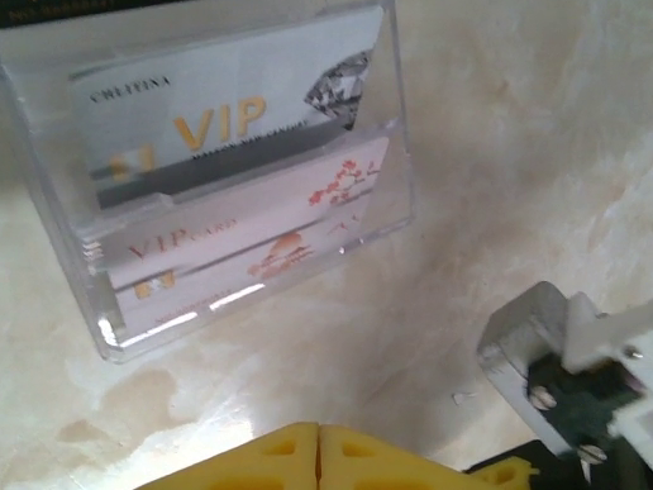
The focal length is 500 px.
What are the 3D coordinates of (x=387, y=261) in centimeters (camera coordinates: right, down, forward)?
(2.7, 0.7, 22.0)

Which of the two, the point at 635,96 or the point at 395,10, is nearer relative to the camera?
the point at 395,10

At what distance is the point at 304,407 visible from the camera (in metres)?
0.204

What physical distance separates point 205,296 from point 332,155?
6.3 centimetres

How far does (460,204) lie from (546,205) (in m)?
0.064

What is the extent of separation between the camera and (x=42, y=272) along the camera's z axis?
15.2cm

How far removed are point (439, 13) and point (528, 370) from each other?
0.164 metres

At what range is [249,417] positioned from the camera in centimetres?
19.2

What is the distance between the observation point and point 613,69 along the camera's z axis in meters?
0.292

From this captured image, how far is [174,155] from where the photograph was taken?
13.3 centimetres

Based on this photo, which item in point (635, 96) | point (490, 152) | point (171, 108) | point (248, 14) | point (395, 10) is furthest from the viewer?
point (635, 96)

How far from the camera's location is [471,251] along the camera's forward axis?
9.68 inches

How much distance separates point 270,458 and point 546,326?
90 mm

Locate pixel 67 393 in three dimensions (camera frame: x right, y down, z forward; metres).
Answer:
(-0.085, 0.048, 0.158)

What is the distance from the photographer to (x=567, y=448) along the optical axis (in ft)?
0.437

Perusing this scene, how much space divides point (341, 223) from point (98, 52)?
0.316 feet

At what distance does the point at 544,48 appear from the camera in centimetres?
26.1

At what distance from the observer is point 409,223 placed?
22.5cm

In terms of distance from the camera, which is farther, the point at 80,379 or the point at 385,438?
the point at 385,438

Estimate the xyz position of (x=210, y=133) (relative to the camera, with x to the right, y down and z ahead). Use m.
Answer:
(-0.031, -0.030, 0.135)

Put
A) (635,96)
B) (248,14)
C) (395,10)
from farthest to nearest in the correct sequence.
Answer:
(635,96), (395,10), (248,14)

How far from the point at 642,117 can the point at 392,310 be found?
216mm

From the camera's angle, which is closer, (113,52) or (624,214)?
(113,52)
